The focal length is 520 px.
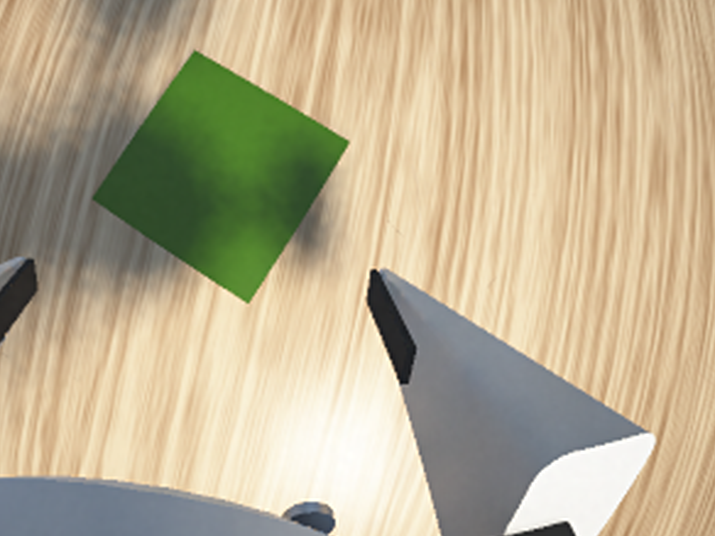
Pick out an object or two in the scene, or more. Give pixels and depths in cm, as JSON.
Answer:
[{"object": "tile", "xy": [221, 174], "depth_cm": 18.7}]

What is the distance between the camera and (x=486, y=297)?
8.42 inches

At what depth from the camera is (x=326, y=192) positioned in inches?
7.96

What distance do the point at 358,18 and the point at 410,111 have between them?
4.7 centimetres

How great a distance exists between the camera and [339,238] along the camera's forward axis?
0.20m

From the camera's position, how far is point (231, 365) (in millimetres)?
194

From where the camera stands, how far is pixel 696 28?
24.6cm

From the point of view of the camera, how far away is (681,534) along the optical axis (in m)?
0.24

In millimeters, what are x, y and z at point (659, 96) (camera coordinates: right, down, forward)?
(166, -80, 236)

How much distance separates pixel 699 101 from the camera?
243 mm

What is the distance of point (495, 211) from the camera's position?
8.48 inches

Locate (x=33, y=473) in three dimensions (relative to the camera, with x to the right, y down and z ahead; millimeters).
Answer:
(-129, 94, 178)
